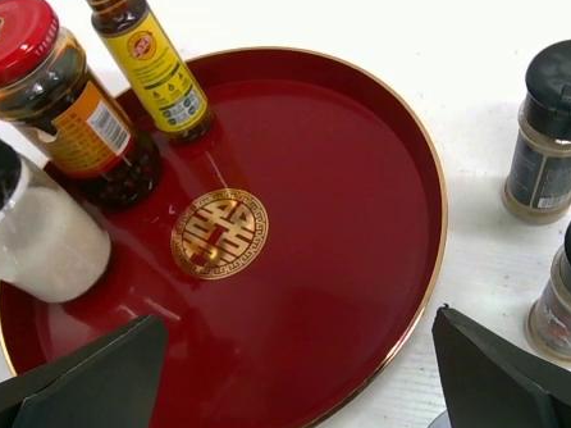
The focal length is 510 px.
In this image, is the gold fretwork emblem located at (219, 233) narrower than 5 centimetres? no
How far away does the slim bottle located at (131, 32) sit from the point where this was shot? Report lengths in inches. 11.9 inches
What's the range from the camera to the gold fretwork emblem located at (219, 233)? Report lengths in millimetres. 342 millimetres
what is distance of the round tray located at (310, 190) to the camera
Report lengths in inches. 13.5 inches
